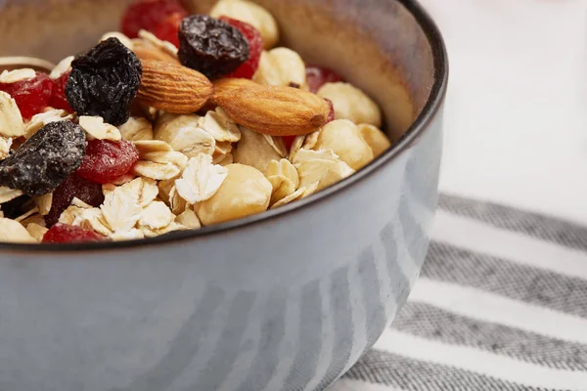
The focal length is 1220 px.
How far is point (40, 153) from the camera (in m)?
0.21
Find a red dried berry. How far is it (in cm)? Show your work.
Position in the image: (108, 160)
Endpoints: (77, 171), (138, 150)
Span in pixels = √((138 − 77)² + (171 − 150)²) = 65 px
True span ≈ 1.2 cm
Depth = focal length × true span ÷ span in pixels = 1220 × 1.2 ÷ 65 = 22.5 cm
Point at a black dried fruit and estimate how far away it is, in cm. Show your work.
Position in the image: (105, 81)
Endpoints: (92, 114), (119, 41)
Span in pixels = √((119 − 92)² + (114 − 41)²) = 78 px
True span ≈ 1.5 cm
Depth = focal length × true span ÷ span in pixels = 1220 × 1.5 ÷ 78 = 23.5 cm
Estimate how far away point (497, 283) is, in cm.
27.8
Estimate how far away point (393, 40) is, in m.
0.25
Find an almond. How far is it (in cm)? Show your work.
Position in the image: (271, 108)
Endpoints: (214, 95), (326, 119)
Span in pixels = √((326 − 214)² + (119 − 95)²) = 115 px
True span ≈ 2.2 cm
Depth = focal length × true span ÷ span in pixels = 1220 × 2.2 ÷ 115 = 23.3 cm
